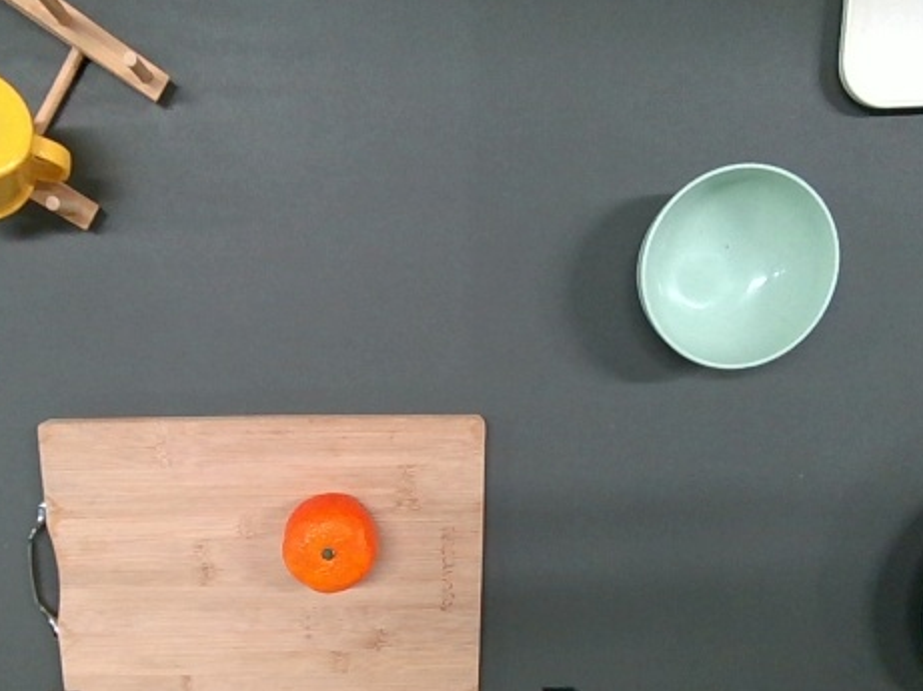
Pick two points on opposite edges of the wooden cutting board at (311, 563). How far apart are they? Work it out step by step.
Physical size: about 32.4 cm
Opposite edges: (58, 567), (479, 562)
Size in pixels = sqrt((479 - 58)^2 + (567 - 562)^2) = 421 px
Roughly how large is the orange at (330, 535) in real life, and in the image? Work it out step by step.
Physical size: about 7.0 cm
Opposite edges: (330, 493), (330, 591)
Size in pixels = 591 - 493 = 98 px
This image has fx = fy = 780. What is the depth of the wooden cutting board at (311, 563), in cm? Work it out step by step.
Distance from the camera = focal length * physical size / size in pixels = 780 * 32.4 / 421 = 60.0 cm
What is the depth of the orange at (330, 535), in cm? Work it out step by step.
Distance from the camera = focal length * physical size / size in pixels = 780 * 7.0 / 98 = 55.7 cm
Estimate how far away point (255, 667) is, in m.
0.615
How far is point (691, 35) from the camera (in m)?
0.536
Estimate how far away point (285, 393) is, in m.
0.581
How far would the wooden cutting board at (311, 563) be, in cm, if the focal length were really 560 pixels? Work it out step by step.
Distance from the camera = focal length * physical size / size in pixels = 560 * 32.4 / 421 = 43.1 cm
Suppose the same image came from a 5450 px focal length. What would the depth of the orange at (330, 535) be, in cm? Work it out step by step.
Distance from the camera = focal length * physical size / size in pixels = 5450 * 7.0 / 98 = 389.3 cm
